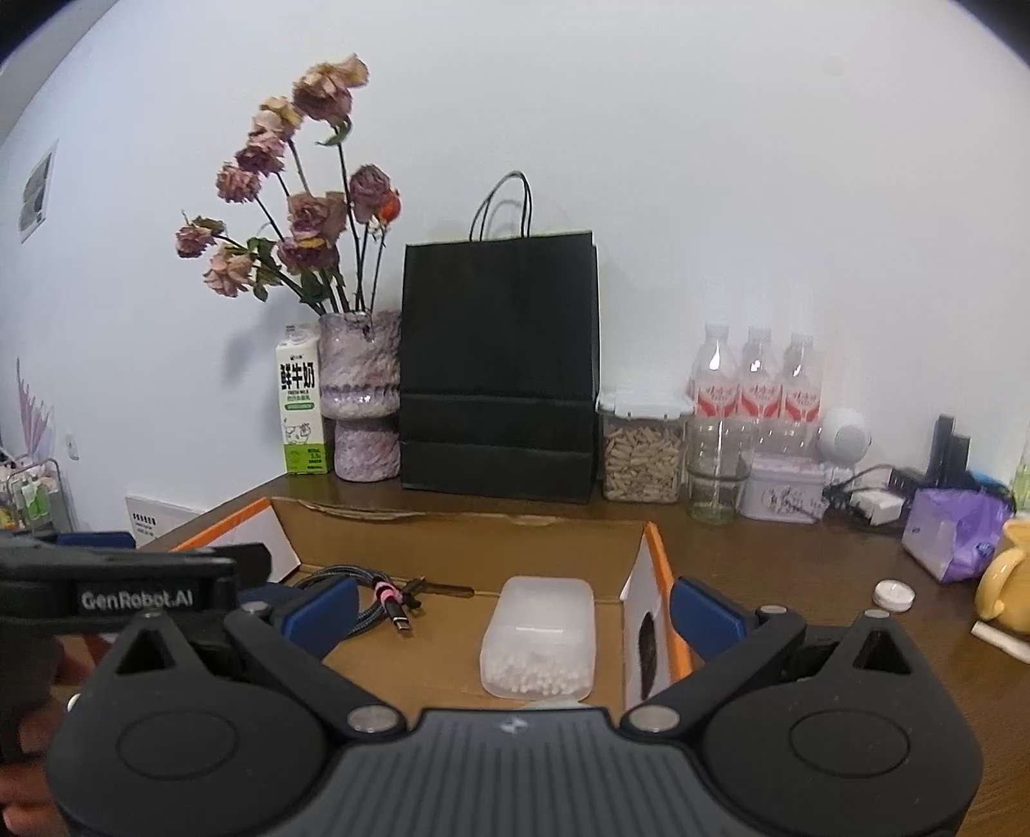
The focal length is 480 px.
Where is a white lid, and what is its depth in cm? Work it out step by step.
Position in the image: (663, 405)
Endpoints: (598, 401), (692, 406)
Span in pixels = sqrt((692 - 598)**2 + (406 - 401)**2) = 94 px
Real span ~ 11.5 cm
Depth = focal length * real span / span in pixels = 480 * 11.5 / 94 = 58.7 cm
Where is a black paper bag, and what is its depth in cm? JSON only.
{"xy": [499, 320], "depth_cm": 56.8}
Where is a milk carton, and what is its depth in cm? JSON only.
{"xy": [302, 422], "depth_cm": 68.6}
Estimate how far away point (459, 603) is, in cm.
36.7
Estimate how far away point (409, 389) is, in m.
0.62
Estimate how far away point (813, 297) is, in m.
0.56
